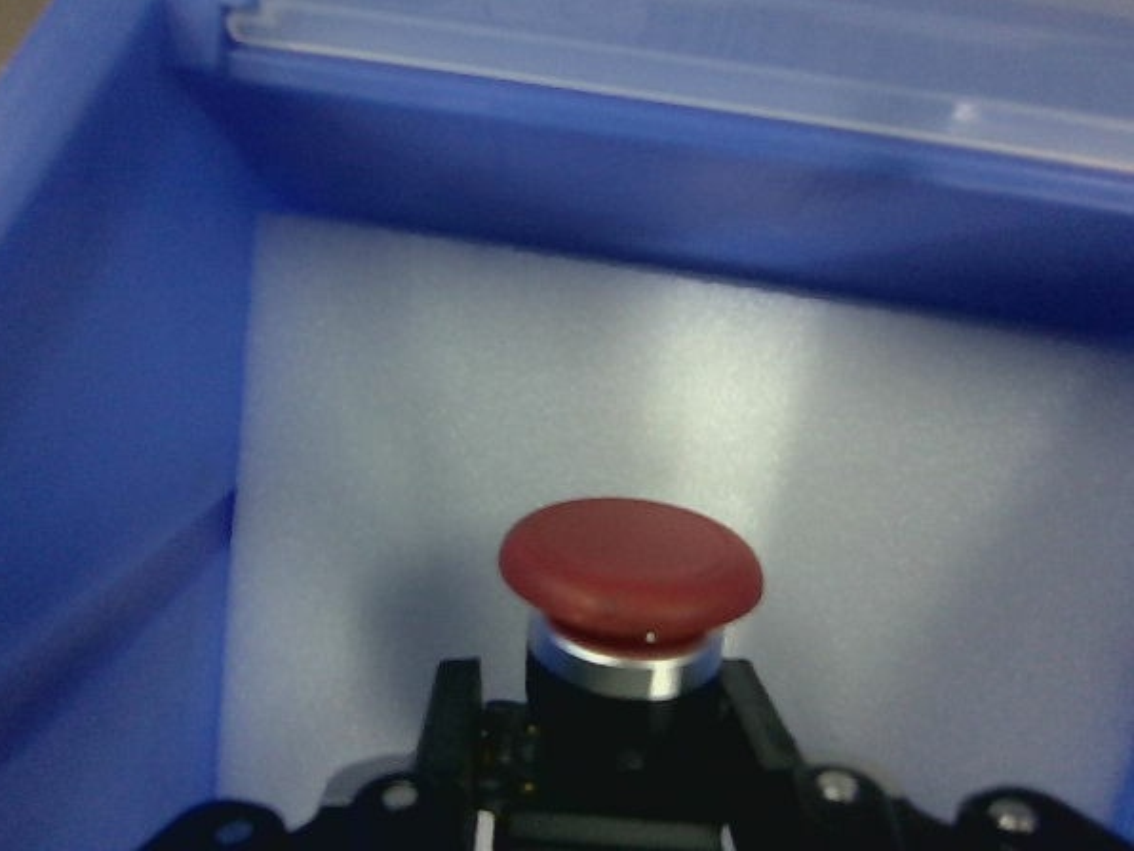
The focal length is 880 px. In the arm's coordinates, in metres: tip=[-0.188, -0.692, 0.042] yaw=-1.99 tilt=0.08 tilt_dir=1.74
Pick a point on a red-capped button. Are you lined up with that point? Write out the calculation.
Red-capped button: pixel (628, 573)
Going straight down, the gripper lands at: (593, 685)
Error right in the image ≈ 0.005 m
Error up in the image ≈ 0.037 m
Image right, in the arm's axes = (cos(yaw), sin(yaw)) = (cos(-1.99), sin(-1.99)) = (-0.407, -0.913)
Image up, in the arm's axes = (-sin(yaw), cos(yaw)) = (0.913, -0.407)
Move = error right × image right + error up × image up = 0.005 × (-0.407, -0.913) + 0.037 × (0.913, -0.407) = (0.032, -0.020) m
Goal = tip + move = (-0.188, -0.692) + (0.032, -0.020) = (-0.156, -0.712) m
Distance to move = √(0.032² + (-0.020)²) = 0.038 m
Lined up (within 0.02 m)? 0.038 ≥ 0.02, so no
